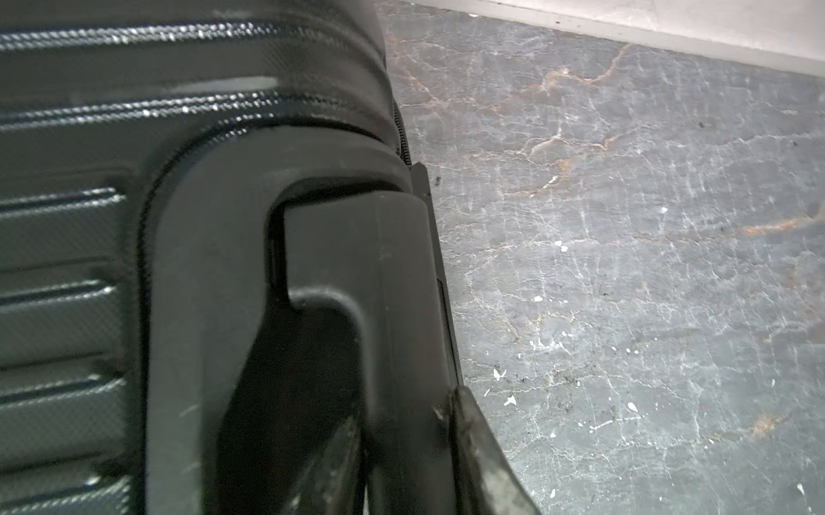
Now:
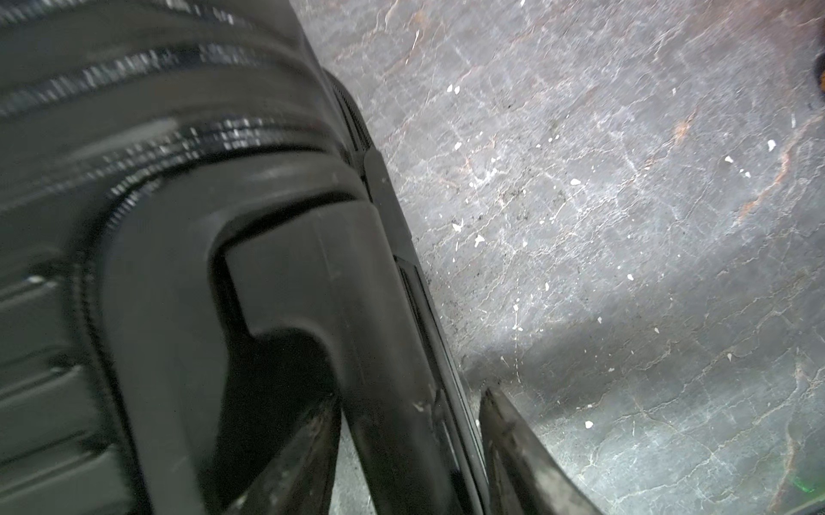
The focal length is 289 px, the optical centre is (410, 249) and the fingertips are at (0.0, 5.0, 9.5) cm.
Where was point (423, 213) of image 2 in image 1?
[472, 339]
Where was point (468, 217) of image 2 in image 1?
[512, 372]
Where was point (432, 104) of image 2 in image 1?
[535, 247]
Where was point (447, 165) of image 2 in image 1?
[518, 309]
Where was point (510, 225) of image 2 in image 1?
[548, 406]
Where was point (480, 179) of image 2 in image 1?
[543, 343]
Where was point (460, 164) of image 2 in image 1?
[531, 317]
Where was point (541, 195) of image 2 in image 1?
[593, 397]
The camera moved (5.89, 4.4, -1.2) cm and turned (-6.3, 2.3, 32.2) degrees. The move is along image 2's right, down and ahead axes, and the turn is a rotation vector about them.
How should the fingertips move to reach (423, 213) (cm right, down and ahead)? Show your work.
Match in image 1: (472, 339)
Lens distortion: small
Corrected for the turn = (472, 339) rotated by (6.3, -2.3, -32.2) degrees = (488, 264)
Disparity in x = 488 - 423 = 65 px
Pixels from centre = 488 - 410 = 78 px
Depth = (focal length * move right - pixels from centre * move ahead) / disparity = (289 * 5.89 - 78 * (-1.2)) / 65 = (1702.21 - (-93.6)) / 65 = 1795.81 / 65 = 27.6 cm
Right of the camera ~ 1.2 cm
Down from the camera ~ -3.2 cm
Offset = (right, down, depth) - fingertips = (1.2, -3.2, 27.6) - (0.0, 5.0, 9.5) = (1.2, -8.2, 18.1) cm
Is that point where the fingertips would close? no
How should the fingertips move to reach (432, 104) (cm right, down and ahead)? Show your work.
Match in image 1: (535, 247)
Lens distortion: small
Corrected for the turn = (535, 247) rotated by (6.3, -2.3, -32.2) degrees = (495, 153)
Disparity in x = 495 - 432 = 63 px
Pixels from centre = 495 - 410 = 85 px
Depth = (focal length * move right - pixels from centre * move ahead) / disparity = (289 * 5.89 - 85 * (-1.2)) / 63 = (1702.21 - (-102)) / 63 = 1804.21 / 63 = 28.6 cm
Right of the camera ~ 2.2 cm
Down from the camera ~ -13.4 cm
Offset = (right, down, depth) - fingertips = (2.2, -13.4, 28.6) - (0.0, 5.0, 9.5) = (2.2, -18.4, 19.1) cm
Is that point where the fingertips would close? no
